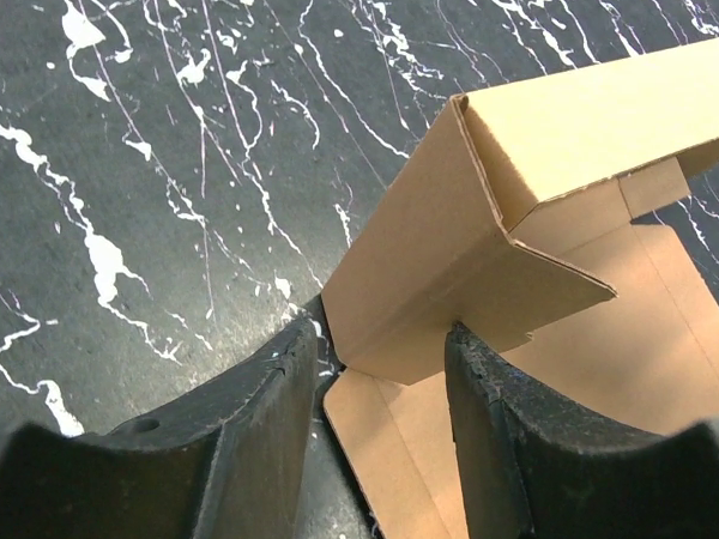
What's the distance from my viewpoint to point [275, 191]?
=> 0.235 metres.
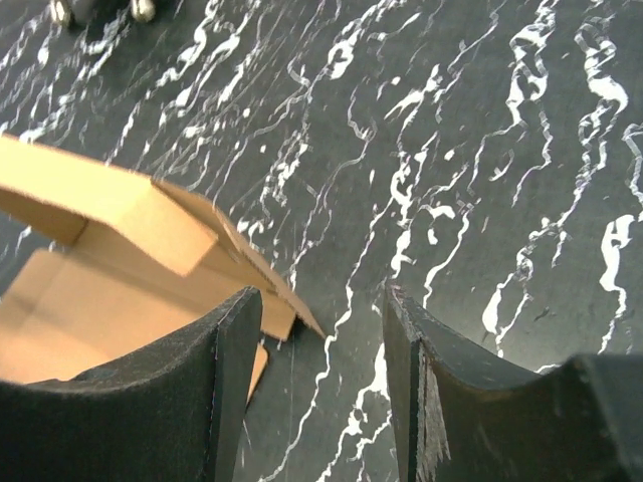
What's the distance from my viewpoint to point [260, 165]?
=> 0.368 metres.
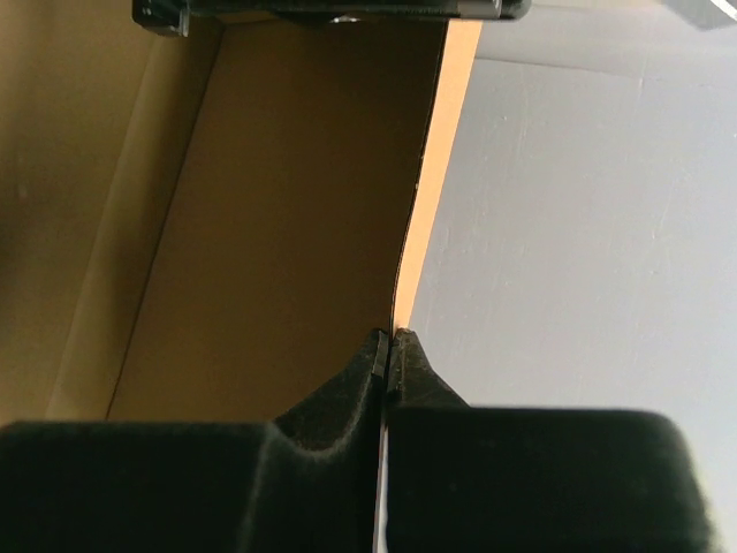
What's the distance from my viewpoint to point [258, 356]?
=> 0.179 metres.
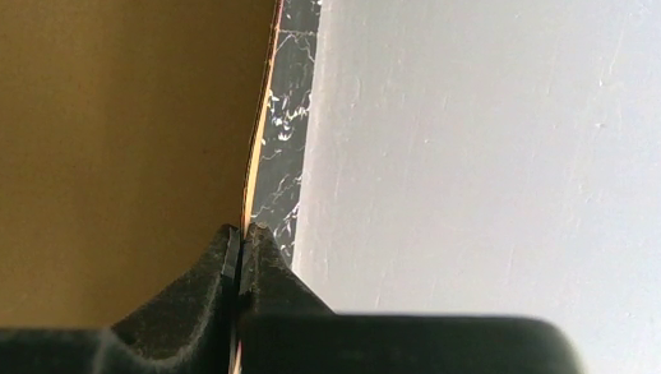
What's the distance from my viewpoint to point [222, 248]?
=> 0.118 metres.
